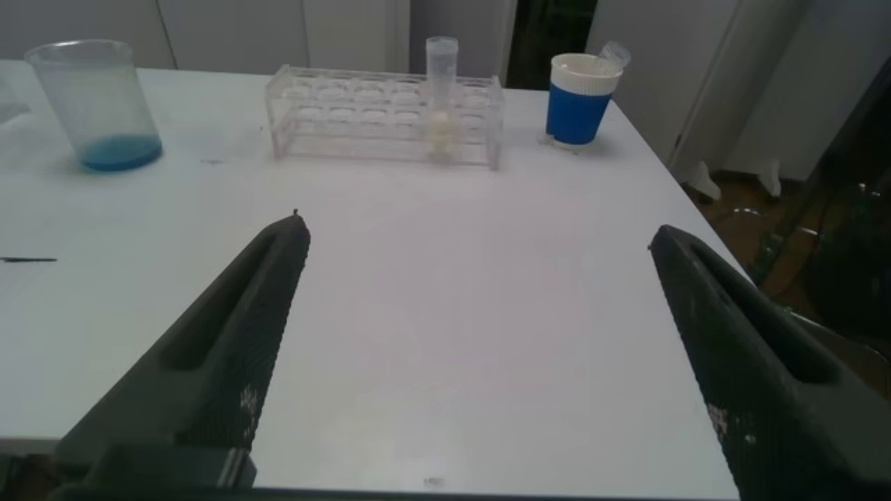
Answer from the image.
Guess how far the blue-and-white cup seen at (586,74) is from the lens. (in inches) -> Around 20.3 inches
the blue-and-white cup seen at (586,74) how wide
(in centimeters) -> Around 6.6 centimeters
